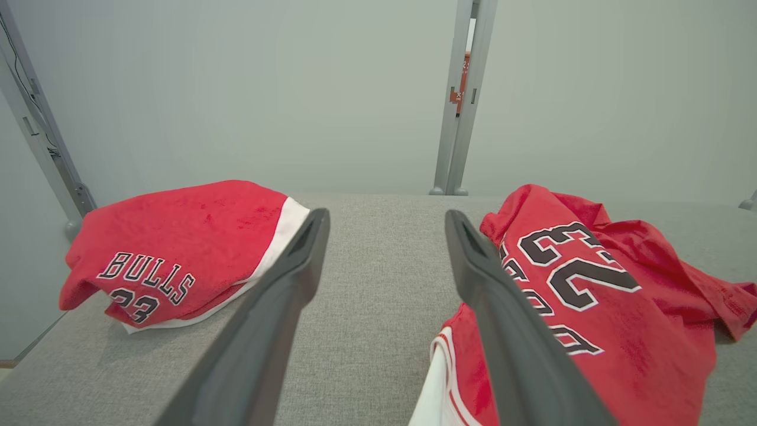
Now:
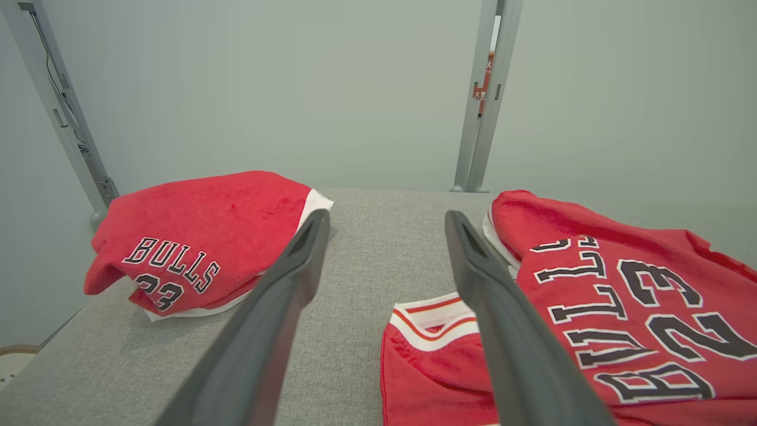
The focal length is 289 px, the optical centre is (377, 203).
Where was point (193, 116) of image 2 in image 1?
[169, 121]
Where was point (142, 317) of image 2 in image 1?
[118, 329]
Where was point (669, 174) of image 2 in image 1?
[637, 173]
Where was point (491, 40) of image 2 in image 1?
[466, 42]
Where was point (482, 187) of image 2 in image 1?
[461, 189]
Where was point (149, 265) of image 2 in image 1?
[123, 279]
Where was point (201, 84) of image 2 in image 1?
[177, 88]
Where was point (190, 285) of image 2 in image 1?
[165, 297]
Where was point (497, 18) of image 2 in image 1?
[472, 20]
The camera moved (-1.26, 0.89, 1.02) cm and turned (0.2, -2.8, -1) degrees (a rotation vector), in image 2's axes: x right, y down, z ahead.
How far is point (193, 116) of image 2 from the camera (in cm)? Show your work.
Match in image 1: (169, 121)
Lens distortion: small
With the camera's turn undone = (169, 121) rotated by (-0.2, 2.8, 1) degrees = (191, 121)
Disparity in y = 121 - 116 = 5 px, too small to triangulate
Depth by eye ~ 69.3 cm
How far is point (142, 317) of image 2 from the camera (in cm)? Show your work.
Match in image 1: (118, 329)
Lens distortion: too large to triangulate
Depth by eye ~ 24.3 cm
